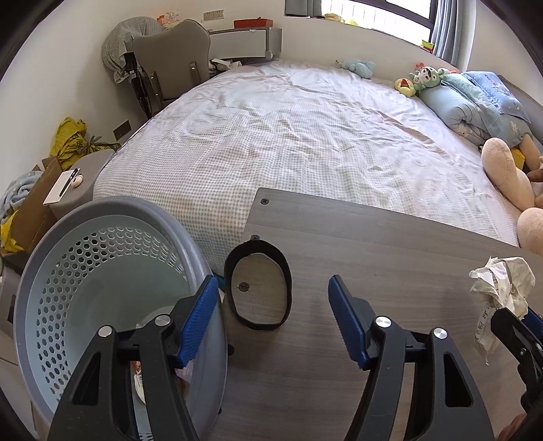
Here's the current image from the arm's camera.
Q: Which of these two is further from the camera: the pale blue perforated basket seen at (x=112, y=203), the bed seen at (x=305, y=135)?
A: the bed
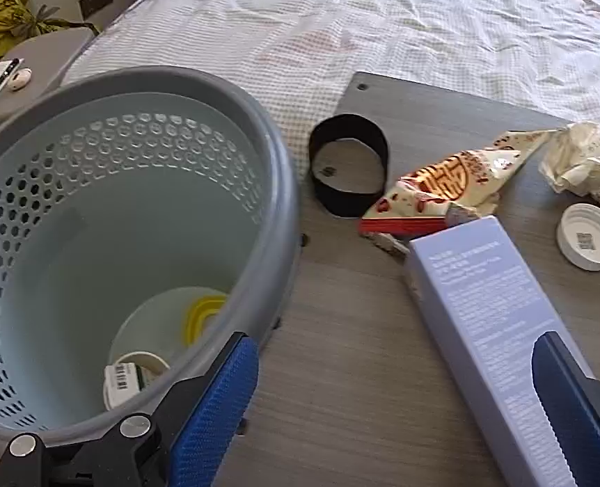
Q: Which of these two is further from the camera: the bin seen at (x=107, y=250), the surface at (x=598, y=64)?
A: the surface at (x=598, y=64)
